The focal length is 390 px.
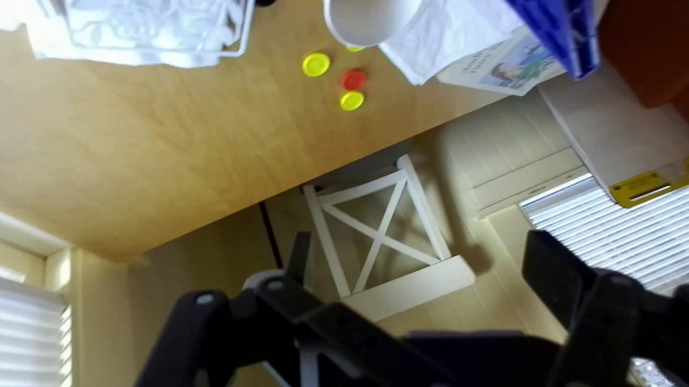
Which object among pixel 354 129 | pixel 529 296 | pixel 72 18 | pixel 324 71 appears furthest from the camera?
pixel 529 296

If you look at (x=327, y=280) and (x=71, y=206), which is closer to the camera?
(x=71, y=206)

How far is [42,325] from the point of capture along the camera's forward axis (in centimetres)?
57.3

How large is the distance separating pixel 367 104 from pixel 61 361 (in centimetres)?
59.4

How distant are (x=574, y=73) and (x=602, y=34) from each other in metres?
1.489

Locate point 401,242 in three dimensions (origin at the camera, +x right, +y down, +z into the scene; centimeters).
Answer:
(18.7, 16.1, 136.6)

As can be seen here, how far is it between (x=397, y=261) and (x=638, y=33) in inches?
42.63

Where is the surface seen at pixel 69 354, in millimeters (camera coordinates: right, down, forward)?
(-414, 236, 589)

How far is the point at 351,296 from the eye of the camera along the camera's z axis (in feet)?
3.952

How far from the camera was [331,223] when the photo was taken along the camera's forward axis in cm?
134.3

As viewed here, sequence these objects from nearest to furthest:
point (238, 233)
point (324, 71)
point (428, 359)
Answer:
point (428, 359), point (324, 71), point (238, 233)

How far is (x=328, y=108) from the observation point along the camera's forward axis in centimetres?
58.2

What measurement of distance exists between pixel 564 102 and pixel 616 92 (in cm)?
18.4

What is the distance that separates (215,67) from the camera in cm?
45.7

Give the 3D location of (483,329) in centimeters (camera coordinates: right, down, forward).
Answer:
(43.4, 42.7, 125.9)

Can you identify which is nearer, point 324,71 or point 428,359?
point 428,359

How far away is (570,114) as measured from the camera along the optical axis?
4.623 ft

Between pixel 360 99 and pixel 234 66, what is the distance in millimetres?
190

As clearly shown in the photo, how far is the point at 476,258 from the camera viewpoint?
134.9 centimetres

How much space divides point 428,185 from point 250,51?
42.60 inches

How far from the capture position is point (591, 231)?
1313mm

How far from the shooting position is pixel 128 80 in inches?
16.99

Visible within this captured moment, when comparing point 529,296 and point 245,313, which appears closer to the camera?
point 245,313
